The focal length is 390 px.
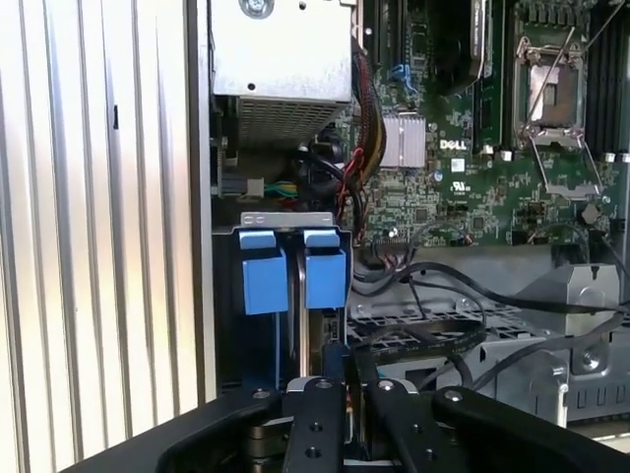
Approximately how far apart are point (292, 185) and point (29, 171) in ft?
0.68

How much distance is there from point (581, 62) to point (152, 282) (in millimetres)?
446

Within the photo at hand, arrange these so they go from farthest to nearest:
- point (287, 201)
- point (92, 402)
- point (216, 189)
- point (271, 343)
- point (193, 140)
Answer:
point (92, 402) > point (287, 201) > point (271, 343) > point (216, 189) > point (193, 140)

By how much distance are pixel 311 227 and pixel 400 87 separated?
207 millimetres

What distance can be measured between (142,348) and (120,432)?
0.07 m

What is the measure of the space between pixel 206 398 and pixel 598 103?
43.3 cm

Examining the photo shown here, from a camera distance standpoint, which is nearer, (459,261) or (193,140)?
(193,140)

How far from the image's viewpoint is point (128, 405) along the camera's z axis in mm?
325

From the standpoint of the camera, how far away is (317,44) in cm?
17.5

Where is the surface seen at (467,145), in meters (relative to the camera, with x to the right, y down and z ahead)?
(0.139, -0.088, 0.353)

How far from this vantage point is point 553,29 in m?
0.36

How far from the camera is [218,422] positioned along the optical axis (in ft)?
0.29

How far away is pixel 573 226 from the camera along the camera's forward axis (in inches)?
14.99

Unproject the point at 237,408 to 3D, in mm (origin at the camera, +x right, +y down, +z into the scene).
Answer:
(-19, 41, 94)

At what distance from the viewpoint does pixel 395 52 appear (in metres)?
0.33

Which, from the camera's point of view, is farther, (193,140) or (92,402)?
(92,402)

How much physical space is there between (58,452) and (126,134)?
265 millimetres

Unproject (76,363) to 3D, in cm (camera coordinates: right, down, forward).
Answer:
(-19.4, 9.9, 31.4)

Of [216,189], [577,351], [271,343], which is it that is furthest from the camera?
[577,351]

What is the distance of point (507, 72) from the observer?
34.7cm

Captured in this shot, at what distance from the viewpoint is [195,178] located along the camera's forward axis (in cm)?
16.6

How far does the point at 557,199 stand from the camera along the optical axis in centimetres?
38.1
